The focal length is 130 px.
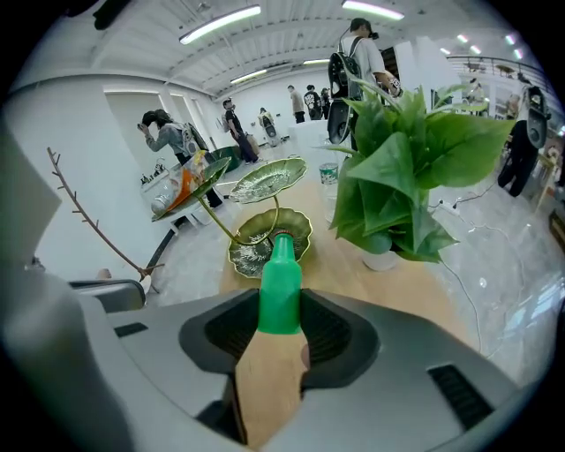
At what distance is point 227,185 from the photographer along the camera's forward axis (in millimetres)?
2479

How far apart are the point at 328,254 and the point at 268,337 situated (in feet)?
0.746

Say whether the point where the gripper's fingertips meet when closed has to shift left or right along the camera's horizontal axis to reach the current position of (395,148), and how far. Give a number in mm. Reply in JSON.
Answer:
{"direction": "right", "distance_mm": 76}

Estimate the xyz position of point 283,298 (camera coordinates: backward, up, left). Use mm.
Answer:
(-96, -58, -2)

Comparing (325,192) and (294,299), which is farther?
(325,192)

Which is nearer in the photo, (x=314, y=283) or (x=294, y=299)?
(x=294, y=299)

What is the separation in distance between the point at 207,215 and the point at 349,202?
173.7cm

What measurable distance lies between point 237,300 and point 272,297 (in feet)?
0.100

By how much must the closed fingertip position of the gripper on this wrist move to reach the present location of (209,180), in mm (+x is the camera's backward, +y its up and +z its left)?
(-54, 111, 88)

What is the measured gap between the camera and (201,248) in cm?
125.9

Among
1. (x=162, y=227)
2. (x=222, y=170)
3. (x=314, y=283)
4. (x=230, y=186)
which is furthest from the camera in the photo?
(x=230, y=186)

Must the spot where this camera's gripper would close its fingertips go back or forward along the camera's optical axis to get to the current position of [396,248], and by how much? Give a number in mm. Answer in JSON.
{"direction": "forward", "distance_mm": 59}

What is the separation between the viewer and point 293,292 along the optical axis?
0.323 feet

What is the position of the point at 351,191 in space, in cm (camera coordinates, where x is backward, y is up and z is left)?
(-10.2, 2.8, -5.9)

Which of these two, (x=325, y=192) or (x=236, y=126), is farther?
(x=236, y=126)

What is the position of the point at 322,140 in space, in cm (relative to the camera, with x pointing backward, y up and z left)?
(-238.3, 169.6, -84.2)

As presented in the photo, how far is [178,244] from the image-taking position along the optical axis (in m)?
1.478

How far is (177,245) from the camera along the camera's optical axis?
1.450 meters

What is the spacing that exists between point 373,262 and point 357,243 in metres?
0.122

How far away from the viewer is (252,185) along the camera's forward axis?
1.096 feet

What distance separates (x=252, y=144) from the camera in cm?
374.5

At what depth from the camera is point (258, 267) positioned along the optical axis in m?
0.318

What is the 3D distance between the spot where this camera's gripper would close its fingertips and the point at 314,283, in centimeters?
19.9

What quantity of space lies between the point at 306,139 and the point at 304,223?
8.685 feet

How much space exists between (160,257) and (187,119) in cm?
338.6

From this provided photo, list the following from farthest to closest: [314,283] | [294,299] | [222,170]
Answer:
[314,283] → [222,170] → [294,299]

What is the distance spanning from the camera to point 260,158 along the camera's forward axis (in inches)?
132.07
